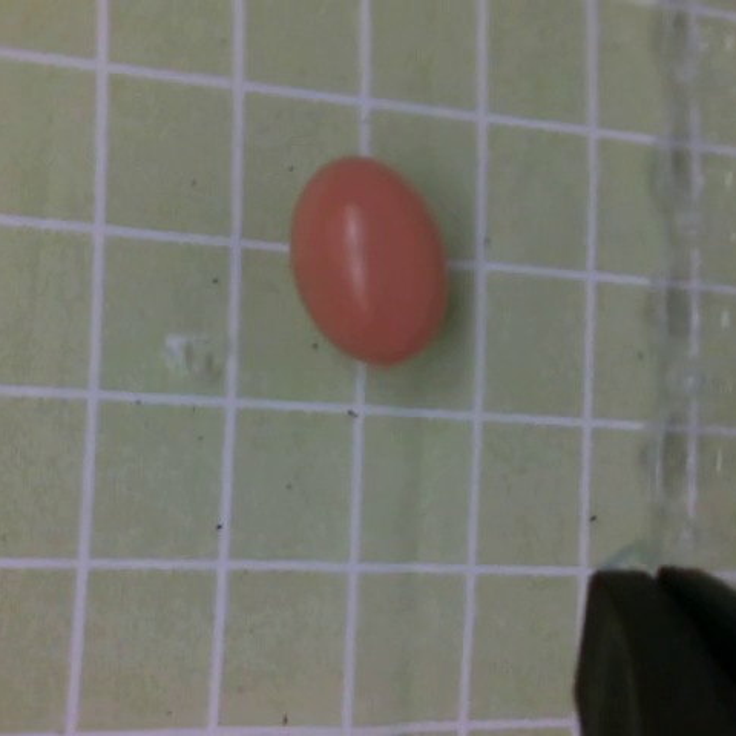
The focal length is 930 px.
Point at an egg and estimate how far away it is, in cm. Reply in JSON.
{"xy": [368, 253], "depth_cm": 25.0}
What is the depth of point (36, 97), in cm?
26.6
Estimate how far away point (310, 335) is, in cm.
28.5
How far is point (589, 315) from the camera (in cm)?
31.0
